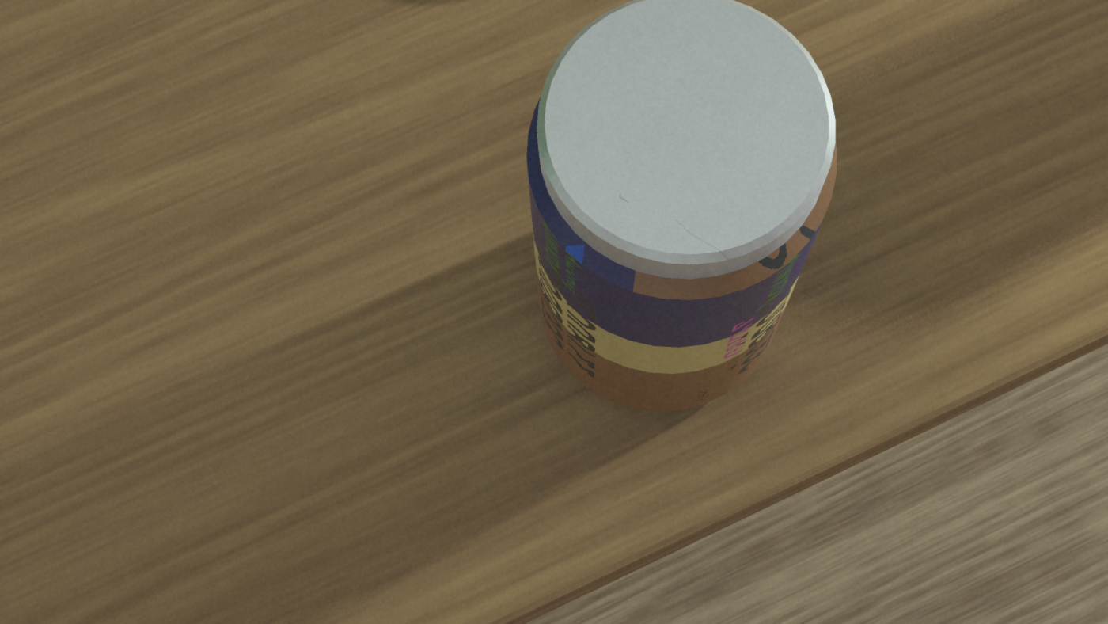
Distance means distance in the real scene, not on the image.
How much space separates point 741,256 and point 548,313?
0.379 ft

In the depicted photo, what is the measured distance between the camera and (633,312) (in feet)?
1.323

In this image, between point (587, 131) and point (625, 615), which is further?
point (625, 615)

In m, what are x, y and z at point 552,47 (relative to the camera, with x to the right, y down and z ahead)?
(-0.001, -0.098, 0.550)

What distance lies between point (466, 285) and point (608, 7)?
121 millimetres

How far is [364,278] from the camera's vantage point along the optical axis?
52.3cm

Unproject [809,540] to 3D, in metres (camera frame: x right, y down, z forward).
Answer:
(0.237, 0.212, 1.379)

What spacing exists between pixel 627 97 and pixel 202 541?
22.1 cm

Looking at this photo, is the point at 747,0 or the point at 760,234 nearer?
the point at 760,234

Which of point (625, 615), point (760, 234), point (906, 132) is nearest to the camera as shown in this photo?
point (760, 234)

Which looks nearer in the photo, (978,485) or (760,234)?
(760,234)

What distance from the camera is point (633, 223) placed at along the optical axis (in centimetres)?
37.2

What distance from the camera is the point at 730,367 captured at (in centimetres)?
46.7

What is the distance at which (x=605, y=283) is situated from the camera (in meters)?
0.391

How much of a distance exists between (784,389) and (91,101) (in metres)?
0.273

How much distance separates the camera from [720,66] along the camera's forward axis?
0.385 m

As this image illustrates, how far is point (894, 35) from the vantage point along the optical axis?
21.60 inches

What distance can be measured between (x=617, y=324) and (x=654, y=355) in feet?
0.076

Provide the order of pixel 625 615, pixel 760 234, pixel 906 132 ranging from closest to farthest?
pixel 760 234
pixel 906 132
pixel 625 615

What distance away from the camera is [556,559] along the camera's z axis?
0.492 meters

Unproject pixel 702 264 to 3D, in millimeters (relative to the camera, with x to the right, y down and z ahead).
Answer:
(37, -12, 371)

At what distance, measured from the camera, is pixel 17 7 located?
1.832 ft

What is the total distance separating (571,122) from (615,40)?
0.085 ft
